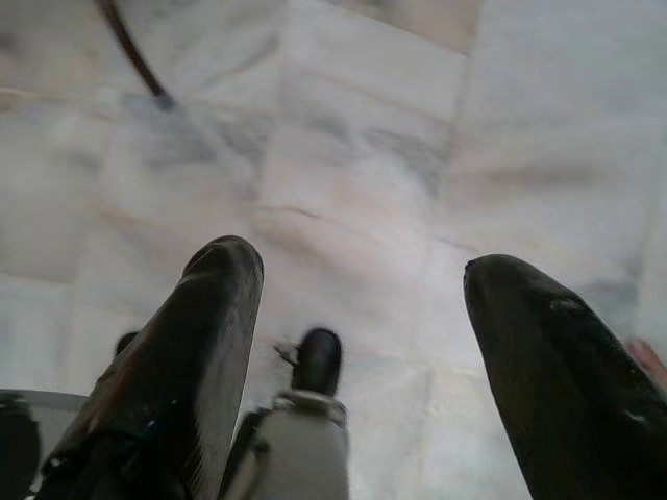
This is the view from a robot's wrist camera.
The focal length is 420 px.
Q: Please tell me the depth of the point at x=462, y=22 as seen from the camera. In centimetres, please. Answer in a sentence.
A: The distance from the camera to the point at x=462, y=22 is 65.9 cm.
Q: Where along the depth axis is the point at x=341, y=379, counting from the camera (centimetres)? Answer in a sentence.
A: The point at x=341, y=379 sits 62.5 cm from the camera.
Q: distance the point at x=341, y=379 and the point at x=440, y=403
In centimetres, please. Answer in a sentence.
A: The Euclidean distance from the point at x=341, y=379 to the point at x=440, y=403 measures 14.9 cm.
